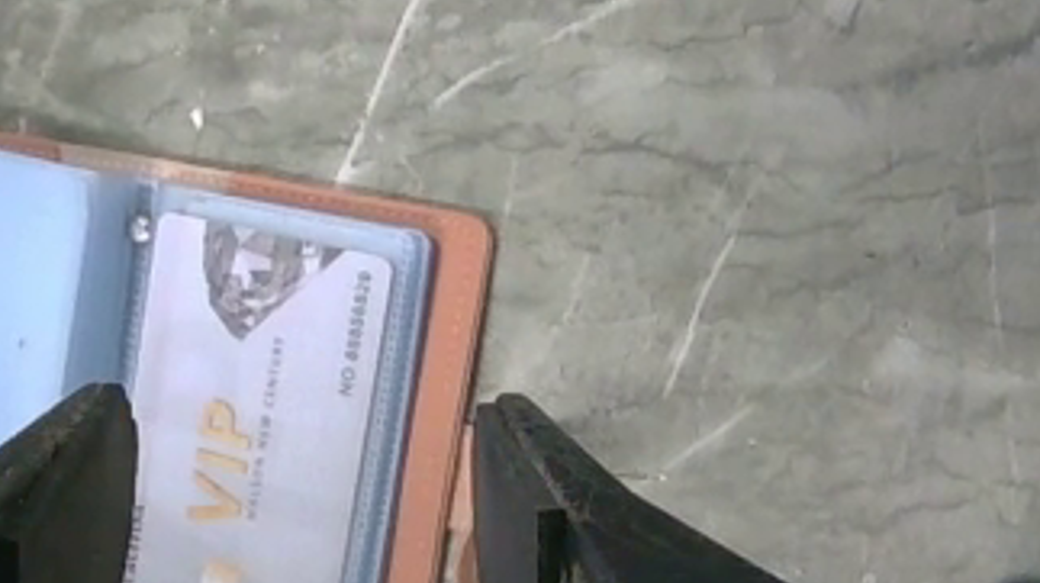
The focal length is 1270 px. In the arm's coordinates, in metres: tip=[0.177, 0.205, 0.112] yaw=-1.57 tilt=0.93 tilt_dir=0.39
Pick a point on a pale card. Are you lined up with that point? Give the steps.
Pale card: at (265, 449)
Going straight down, the gripper lands at: (576, 330)
Offset right in the picture ≈ -0.061 m
Offset up in the picture ≈ -0.027 m
Picture right, in the arm's axes = (cos(yaw), sin(yaw)) = (cos(-1.57), sin(-1.57)) = (0.001, -1.000)
Picture up, in the arm's axes = (-sin(yaw), cos(yaw)) = (1.000, 0.001)
Move = offset right × picture right + offset up × picture up = -0.061 × (0.001, -1.000) + (-0.027) × (1.000, 0.001) = (-0.027, 0.061) m
Goal = tip + move = (0.177, 0.205) + (-0.027, 0.061) = (0.150, 0.266) m
Distance to move = √((-0.027)² + 0.061²) = 0.067 m
Lined up (within 0.02 m)? 0.067 ≥ 0.02, so no
